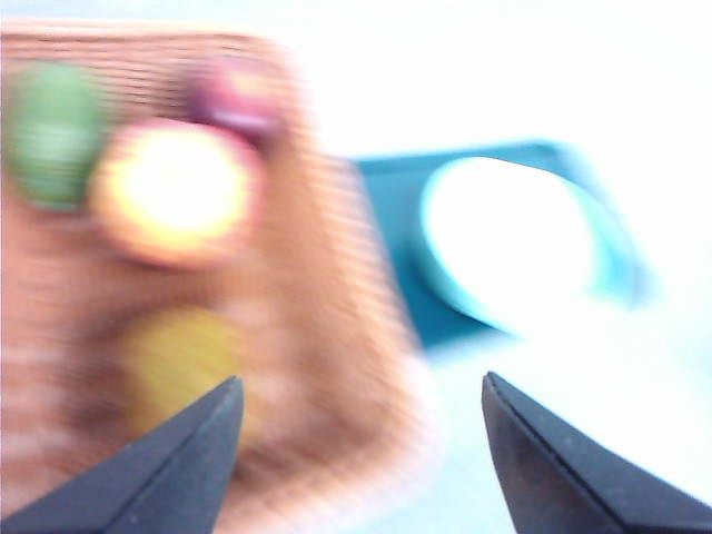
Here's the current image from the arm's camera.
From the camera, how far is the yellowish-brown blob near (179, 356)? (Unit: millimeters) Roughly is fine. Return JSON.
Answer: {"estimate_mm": 225}
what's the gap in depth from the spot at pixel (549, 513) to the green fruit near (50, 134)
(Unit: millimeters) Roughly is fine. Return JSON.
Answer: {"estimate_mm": 162}
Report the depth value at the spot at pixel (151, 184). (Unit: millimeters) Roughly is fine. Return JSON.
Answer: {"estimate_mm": 238}
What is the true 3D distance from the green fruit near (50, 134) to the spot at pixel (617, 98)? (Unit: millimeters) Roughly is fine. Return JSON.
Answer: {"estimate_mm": 514}
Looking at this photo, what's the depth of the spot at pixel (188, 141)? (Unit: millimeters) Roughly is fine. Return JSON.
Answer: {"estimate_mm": 250}
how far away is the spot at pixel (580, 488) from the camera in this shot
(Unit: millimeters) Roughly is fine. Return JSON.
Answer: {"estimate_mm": 77}
